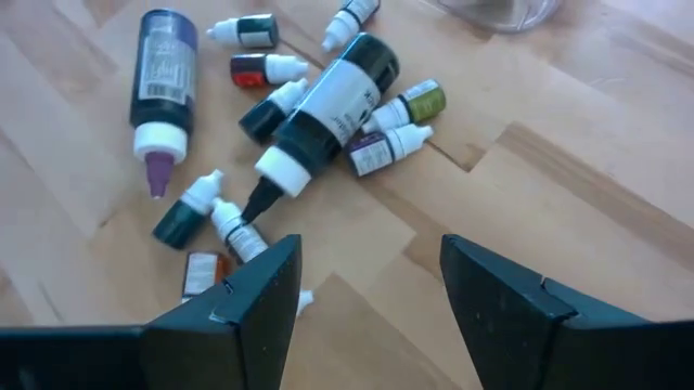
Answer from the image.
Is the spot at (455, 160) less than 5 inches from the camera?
no
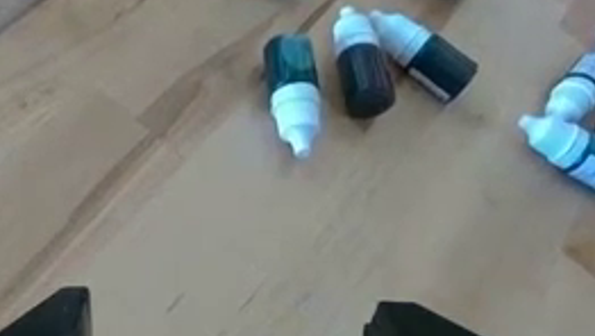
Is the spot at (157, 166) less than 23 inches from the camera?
yes
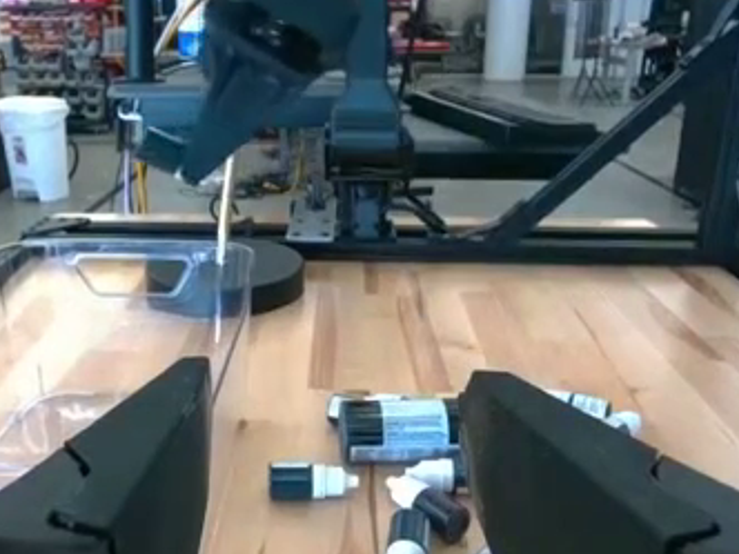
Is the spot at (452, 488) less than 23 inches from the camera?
yes
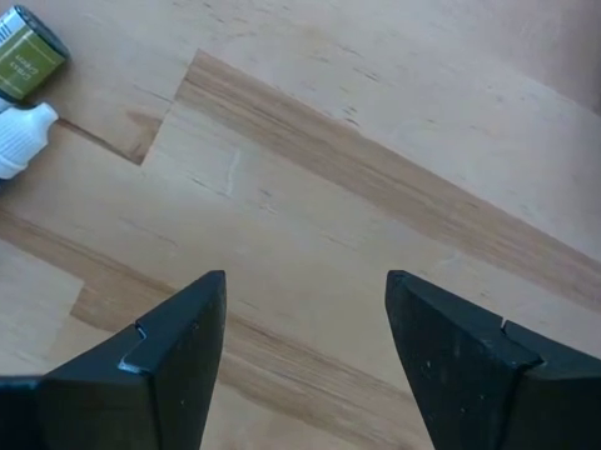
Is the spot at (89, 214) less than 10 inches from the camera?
yes
